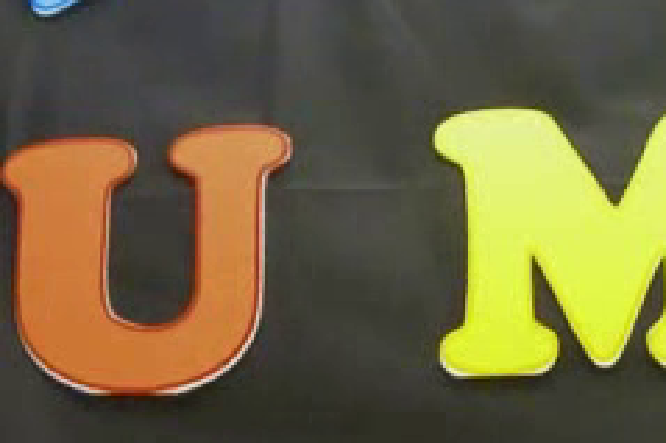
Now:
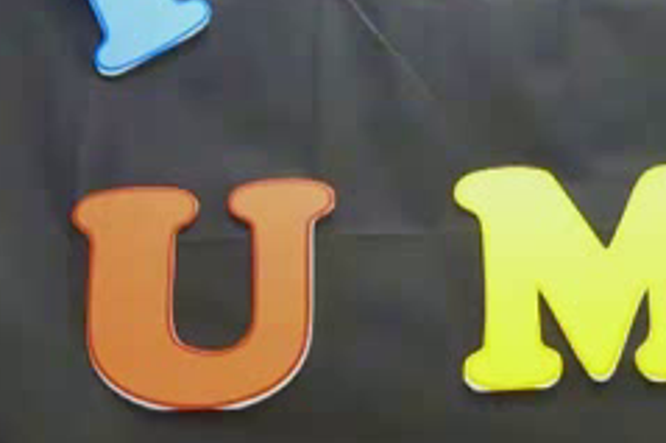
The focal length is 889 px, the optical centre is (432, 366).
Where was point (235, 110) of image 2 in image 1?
[181, 47]
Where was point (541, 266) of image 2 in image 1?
[537, 226]
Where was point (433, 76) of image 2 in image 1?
[411, 4]
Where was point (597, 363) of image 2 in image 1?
[601, 345]
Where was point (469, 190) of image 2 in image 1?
[452, 136]
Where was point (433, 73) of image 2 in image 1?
[411, 1]
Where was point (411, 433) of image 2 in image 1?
[379, 423]
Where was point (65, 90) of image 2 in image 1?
out of view
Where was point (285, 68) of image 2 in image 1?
out of view
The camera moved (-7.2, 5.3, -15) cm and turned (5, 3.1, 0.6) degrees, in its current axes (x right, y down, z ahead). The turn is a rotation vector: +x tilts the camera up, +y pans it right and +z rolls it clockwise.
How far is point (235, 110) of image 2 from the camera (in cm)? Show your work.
Match in image 1: (181, 47)
Lens distortion: too large to triangulate
Estimated depth ≈ 101.1 cm
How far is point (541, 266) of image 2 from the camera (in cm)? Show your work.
Match in image 1: (537, 226)
Lens distortion: too large to triangulate
Estimated depth ≈ 100.2 cm
